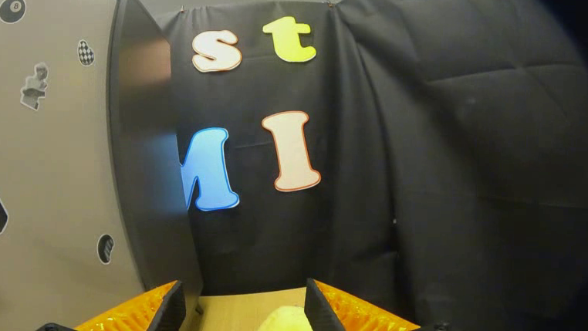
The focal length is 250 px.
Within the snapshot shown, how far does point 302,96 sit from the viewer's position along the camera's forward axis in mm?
881

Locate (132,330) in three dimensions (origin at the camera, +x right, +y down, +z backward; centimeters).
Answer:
(-6.2, 7.7, -6.1)

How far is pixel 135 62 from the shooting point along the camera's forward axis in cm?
36.7

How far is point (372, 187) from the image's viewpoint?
851mm

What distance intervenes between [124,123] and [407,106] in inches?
30.78

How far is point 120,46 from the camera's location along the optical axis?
0.981ft

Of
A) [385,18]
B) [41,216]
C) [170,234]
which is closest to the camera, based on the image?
[41,216]

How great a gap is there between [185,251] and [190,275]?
86 millimetres

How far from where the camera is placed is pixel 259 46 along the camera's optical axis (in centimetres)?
88.9

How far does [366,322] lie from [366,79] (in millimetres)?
944

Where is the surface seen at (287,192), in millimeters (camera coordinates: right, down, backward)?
(-21, 104, -828)

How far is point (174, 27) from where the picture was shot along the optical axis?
0.842 meters

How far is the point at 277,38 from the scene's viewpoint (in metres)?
0.910

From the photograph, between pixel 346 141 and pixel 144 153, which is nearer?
pixel 144 153

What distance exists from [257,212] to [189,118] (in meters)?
0.439

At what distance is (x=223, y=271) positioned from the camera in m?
0.758

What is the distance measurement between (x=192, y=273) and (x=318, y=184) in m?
0.527

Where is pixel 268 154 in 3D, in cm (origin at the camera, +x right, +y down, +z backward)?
(-8.4, -4.2, -82.6)

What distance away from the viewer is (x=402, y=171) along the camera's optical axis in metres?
0.757

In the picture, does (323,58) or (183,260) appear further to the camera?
(323,58)

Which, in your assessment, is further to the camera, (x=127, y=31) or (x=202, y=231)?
(x=202, y=231)

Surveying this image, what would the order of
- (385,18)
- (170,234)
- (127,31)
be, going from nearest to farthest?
(127,31) < (170,234) < (385,18)

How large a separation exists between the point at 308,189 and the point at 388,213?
12.41 inches
